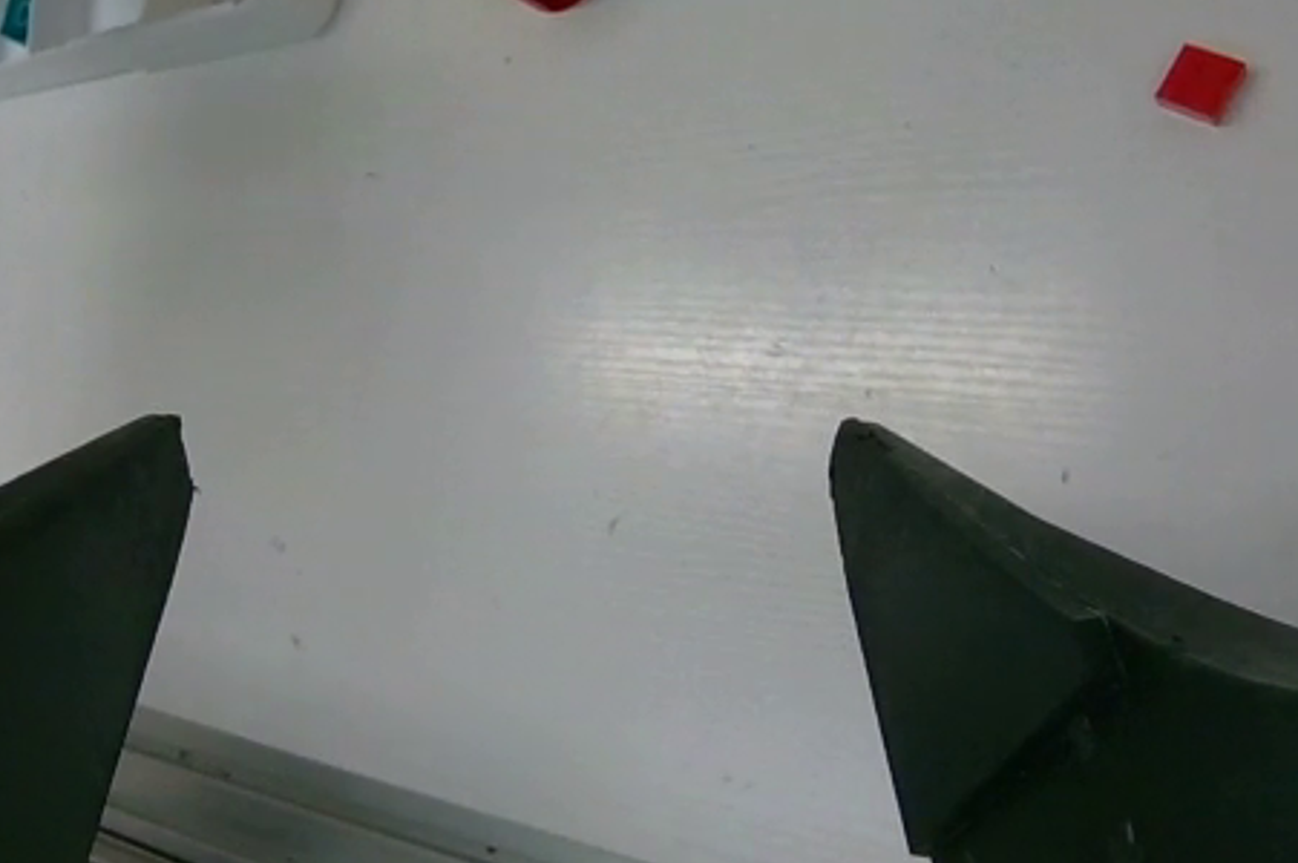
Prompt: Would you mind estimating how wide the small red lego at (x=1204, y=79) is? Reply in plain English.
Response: Maybe 1.7 cm.

